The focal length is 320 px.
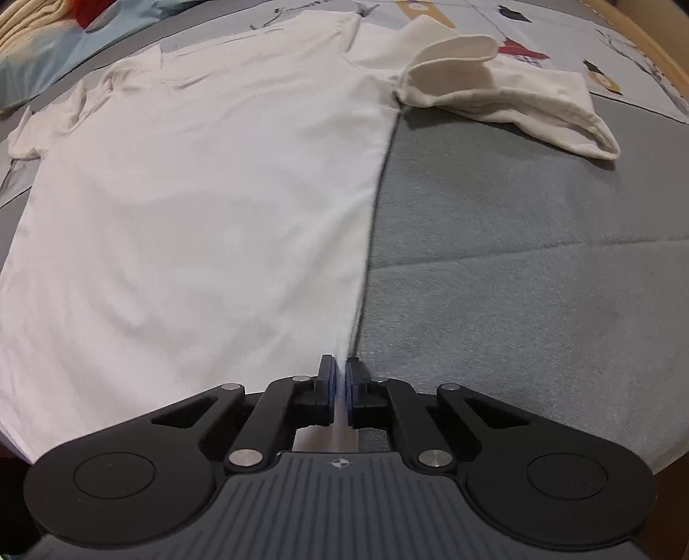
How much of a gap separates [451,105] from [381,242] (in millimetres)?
145

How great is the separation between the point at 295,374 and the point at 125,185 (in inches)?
9.39

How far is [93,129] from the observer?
0.306 metres

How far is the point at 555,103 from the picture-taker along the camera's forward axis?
206mm

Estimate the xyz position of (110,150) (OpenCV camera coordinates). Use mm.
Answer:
(-261, -155, 270)

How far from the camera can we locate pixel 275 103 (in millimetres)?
258

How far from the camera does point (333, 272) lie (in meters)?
0.190

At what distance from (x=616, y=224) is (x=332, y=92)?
0.271 meters

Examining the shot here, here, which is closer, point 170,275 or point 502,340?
point 502,340

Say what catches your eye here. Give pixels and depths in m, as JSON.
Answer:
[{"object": "T-shirt", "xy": [193, 194], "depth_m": 0.225}]

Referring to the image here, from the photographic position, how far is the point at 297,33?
0.316 m

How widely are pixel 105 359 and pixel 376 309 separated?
19.6cm

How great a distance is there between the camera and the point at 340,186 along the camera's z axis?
213 millimetres

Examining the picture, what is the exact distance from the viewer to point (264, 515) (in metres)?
0.042

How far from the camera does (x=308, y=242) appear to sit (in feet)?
0.653

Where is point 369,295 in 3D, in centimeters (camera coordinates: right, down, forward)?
(1.6, 0.4, 18.5)

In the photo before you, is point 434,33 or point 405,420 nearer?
point 405,420

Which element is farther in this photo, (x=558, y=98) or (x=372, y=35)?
(x=372, y=35)
